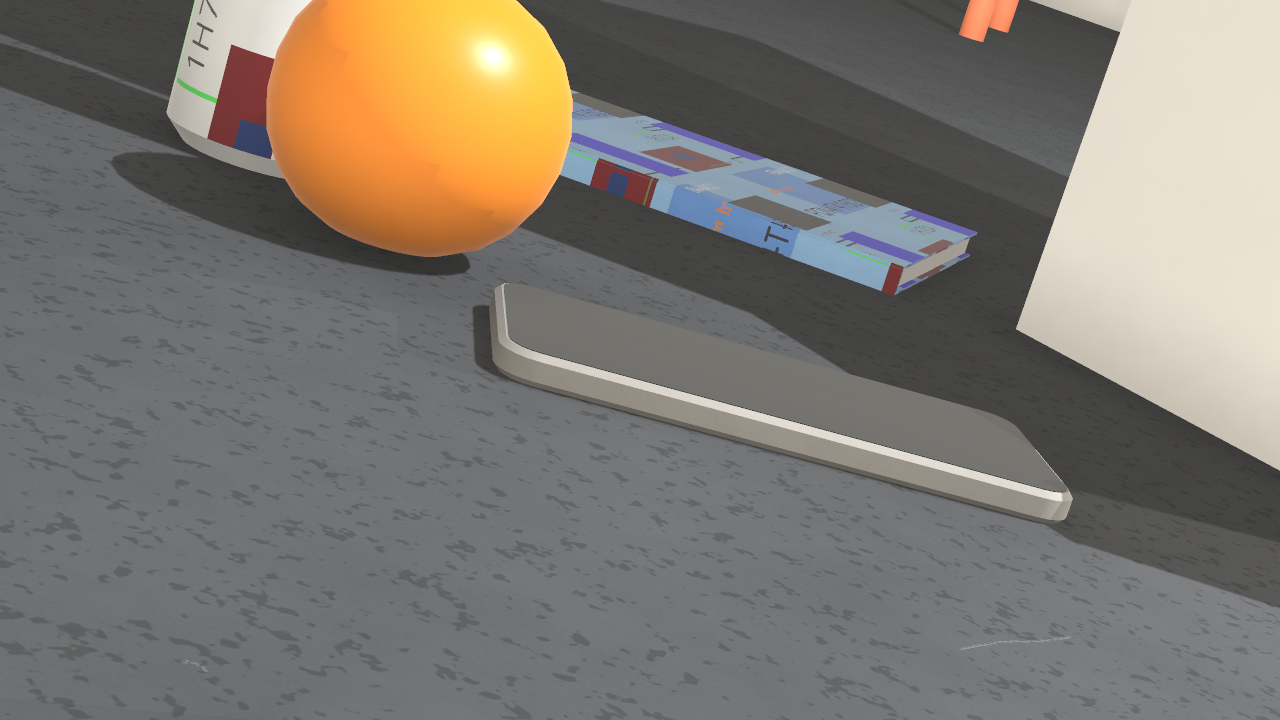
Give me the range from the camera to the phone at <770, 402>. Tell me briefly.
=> I'd estimate 54.2 centimetres.
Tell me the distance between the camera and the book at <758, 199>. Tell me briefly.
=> Close to 82.8 centimetres.
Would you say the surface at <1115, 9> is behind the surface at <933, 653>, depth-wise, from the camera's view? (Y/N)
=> Y
